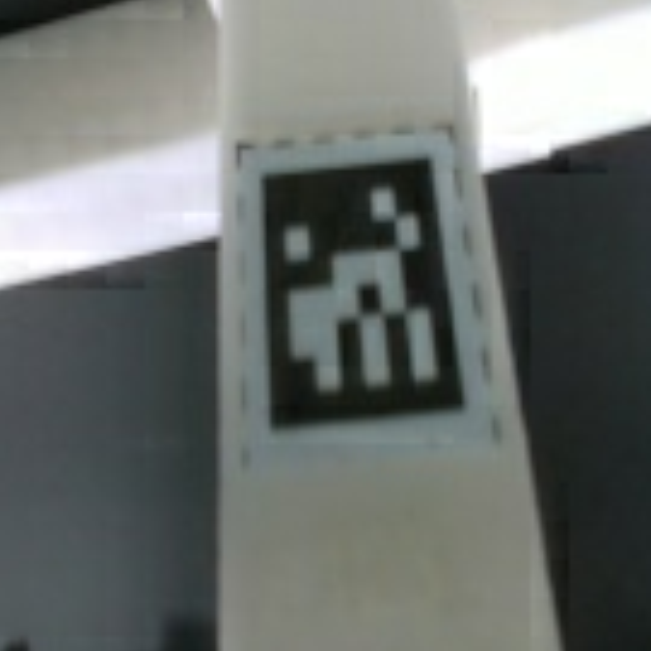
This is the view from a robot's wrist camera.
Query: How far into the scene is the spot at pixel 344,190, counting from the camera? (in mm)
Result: 85mm
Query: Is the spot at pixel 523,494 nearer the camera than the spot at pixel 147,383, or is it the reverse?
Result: The spot at pixel 523,494
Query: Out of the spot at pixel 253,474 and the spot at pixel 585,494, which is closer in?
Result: The spot at pixel 253,474
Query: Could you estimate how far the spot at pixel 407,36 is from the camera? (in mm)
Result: 93mm
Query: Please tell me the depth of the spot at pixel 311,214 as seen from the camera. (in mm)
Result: 84mm
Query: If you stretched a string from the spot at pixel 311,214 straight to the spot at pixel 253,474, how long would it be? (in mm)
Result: 19mm
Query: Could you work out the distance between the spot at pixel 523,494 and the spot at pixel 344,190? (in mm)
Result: 27mm
